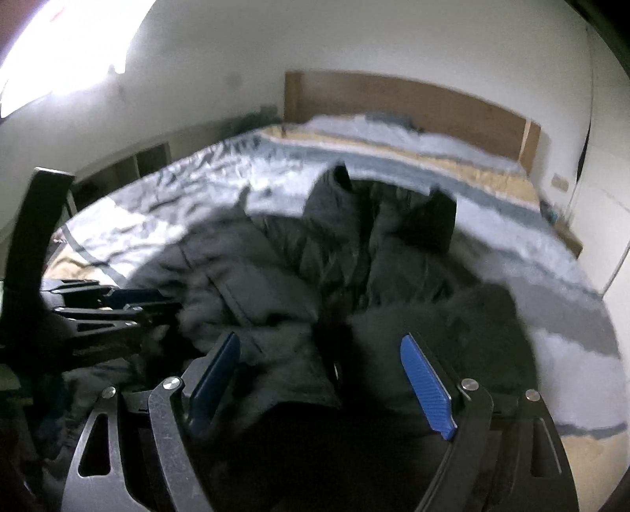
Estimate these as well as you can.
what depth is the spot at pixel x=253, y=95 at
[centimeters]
Approx. 160.4 centimeters.
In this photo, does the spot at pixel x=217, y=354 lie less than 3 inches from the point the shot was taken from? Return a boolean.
False
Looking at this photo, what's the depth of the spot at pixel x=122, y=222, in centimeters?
Approx. 46.9 centimeters.
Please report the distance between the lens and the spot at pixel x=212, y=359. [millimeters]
Approx. 87 millimeters.
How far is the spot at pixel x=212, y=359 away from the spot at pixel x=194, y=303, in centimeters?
Approx. 12.6 centimeters.
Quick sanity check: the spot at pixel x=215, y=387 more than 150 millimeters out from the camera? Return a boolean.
False
